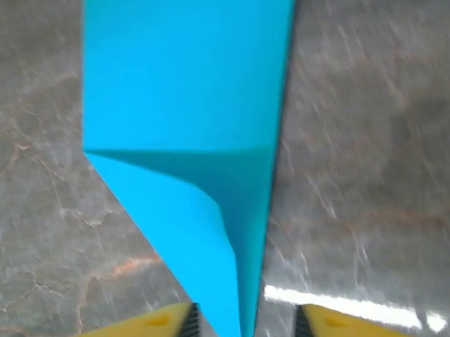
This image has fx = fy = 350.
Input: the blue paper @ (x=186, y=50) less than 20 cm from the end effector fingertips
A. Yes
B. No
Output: A
